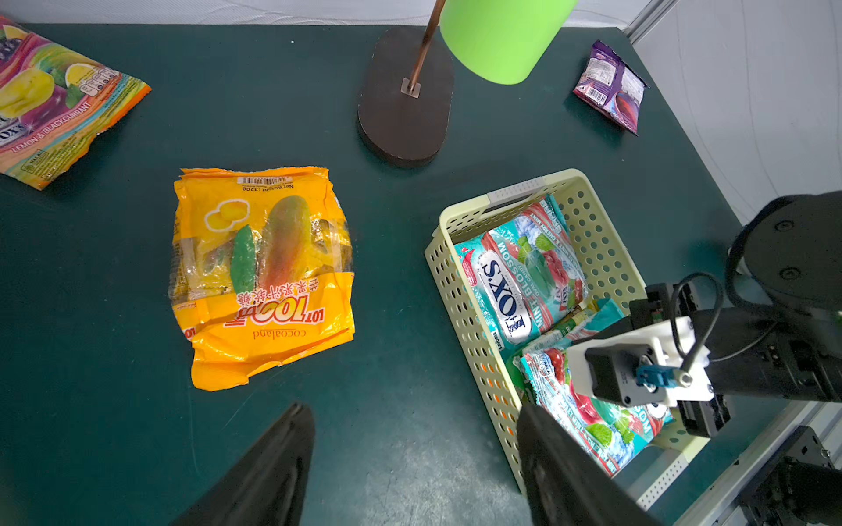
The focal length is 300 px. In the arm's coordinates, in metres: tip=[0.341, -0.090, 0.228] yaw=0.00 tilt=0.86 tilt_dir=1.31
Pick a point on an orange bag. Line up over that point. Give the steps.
Orange bag: pixel (264, 273)
Spot straight below the gripper: (354, 387)
Error right in the picture: about -0.087 m
Error up in the picture: about 0.090 m
Picture right, in the arm's axes = (cos(yaw), sin(yaw)) = (cos(0.00), sin(0.00)) = (1.000, 0.000)
Picture up, in the arm's axes = (-sin(yaw), cos(yaw)) = (0.000, 1.000)
Move = error right * picture right + error up * picture up = -0.087 * (1.000, 0.000) + 0.090 * (0.000, 1.000) = (-0.087, 0.090) m
New position = tip + move = (0.341, -0.090) + (-0.087, 0.090) = (0.254, 0.000) m
Distance to move = sqrt((-0.087)^2 + 0.090^2) = 0.125 m
Lined up before the move (within 0.02 m)? 0.125 >= 0.02, so no
